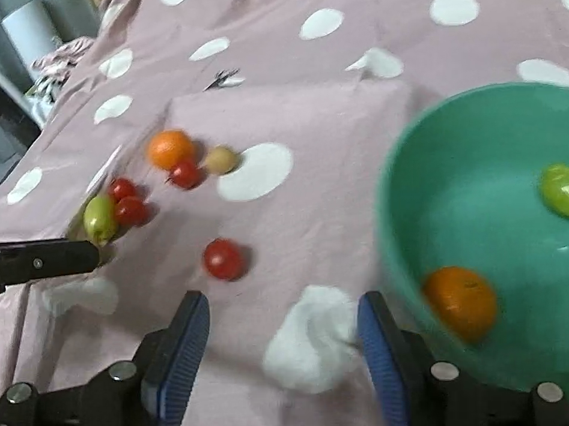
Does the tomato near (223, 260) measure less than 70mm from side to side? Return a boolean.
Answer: true
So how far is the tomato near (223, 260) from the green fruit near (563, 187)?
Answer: ~236mm
